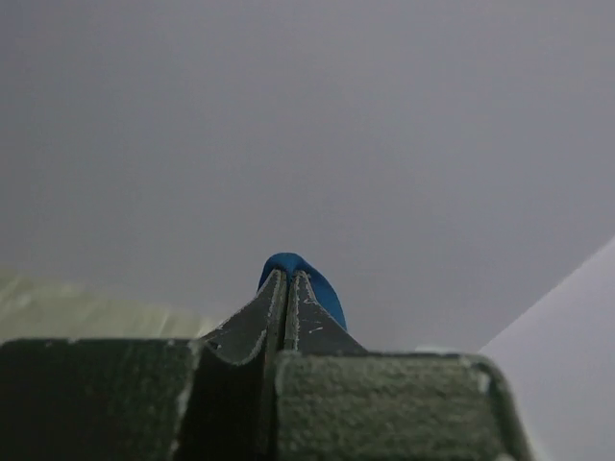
The depth at point x=597, y=125 is 649 mm.
The depth of point x=331, y=55 is 492 mm.
The distance separating point x=597, y=125 and point x=331, y=55 is roughly 503 mm.
Along the camera's viewing axis, point x=34, y=303 is 570 mm out.
Between point x=439, y=45 and point x=392, y=245, the one lying at greater depth is point x=392, y=245.
